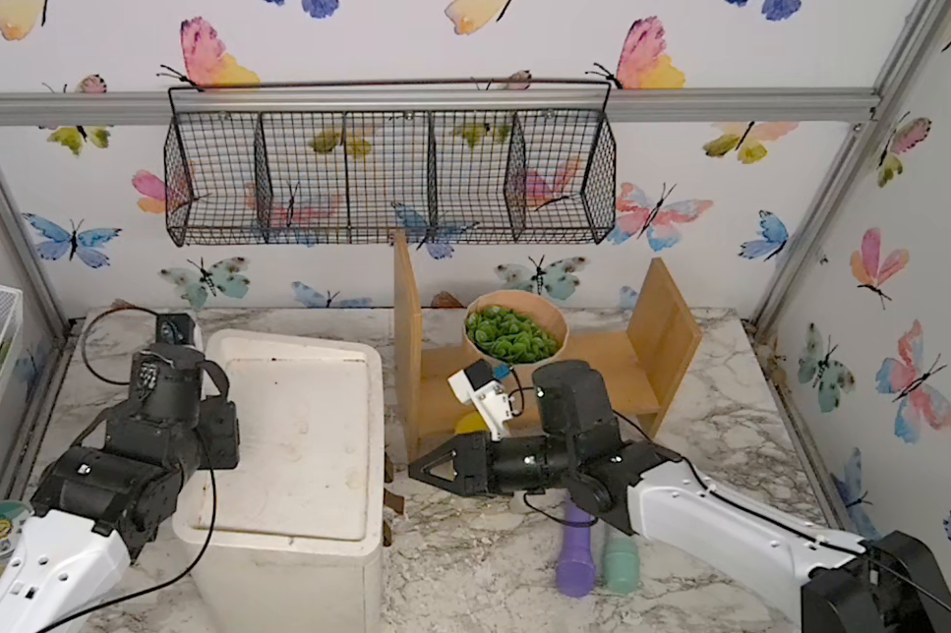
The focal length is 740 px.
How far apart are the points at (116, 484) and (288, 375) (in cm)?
35.4
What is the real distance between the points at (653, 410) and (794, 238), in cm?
37.5
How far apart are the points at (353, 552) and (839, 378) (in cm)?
81.0
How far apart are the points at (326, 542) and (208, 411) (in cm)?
16.5
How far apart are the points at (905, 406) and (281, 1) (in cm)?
92.2
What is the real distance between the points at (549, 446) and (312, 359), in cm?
29.1
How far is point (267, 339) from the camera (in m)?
0.841
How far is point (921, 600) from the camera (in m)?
0.474
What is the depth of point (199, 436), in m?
0.650
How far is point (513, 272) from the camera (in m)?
1.231
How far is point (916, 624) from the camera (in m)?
0.500
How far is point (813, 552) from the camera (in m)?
0.504
